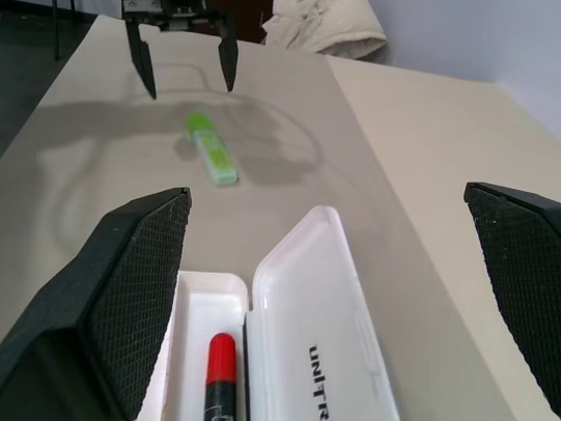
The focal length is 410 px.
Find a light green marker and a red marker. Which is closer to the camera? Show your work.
Light green marker: at (222, 171), depth ~ 40.1 cm
Red marker: at (220, 385), depth ~ 23.1 cm
Depths: 23.1 < 40.1
Closer to the camera: red marker
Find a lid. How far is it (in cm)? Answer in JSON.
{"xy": [324, 371], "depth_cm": 21.2}
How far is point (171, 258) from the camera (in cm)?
8.8
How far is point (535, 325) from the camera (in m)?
0.075
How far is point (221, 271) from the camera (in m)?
0.322
